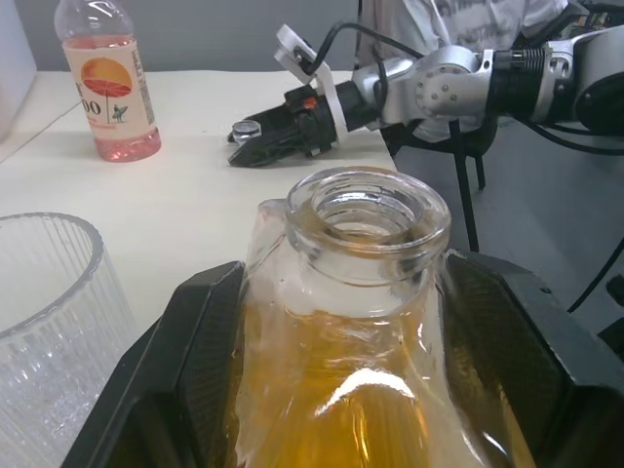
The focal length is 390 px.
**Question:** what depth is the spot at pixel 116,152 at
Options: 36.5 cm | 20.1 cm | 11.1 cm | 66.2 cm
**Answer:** 36.5 cm

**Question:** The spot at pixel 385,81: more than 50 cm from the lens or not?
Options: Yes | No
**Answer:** No

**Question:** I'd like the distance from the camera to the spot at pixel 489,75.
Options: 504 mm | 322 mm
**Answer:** 322 mm

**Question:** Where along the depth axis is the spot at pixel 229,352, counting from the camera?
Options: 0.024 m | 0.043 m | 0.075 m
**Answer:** 0.075 m

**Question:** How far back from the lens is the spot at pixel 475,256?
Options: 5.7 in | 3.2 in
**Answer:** 3.2 in

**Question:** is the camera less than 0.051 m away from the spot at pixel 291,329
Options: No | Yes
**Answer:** No

